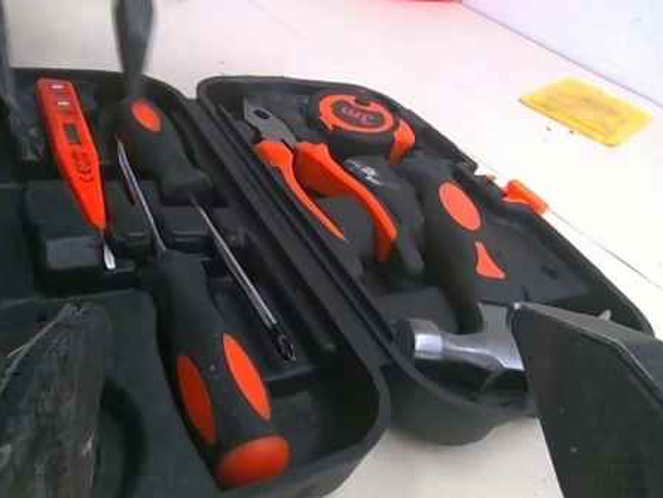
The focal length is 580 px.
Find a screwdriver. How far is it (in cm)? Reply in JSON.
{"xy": [69, 134], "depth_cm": 25.6}
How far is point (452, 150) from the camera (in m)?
0.344
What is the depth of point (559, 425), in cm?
8.5
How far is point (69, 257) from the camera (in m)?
0.206
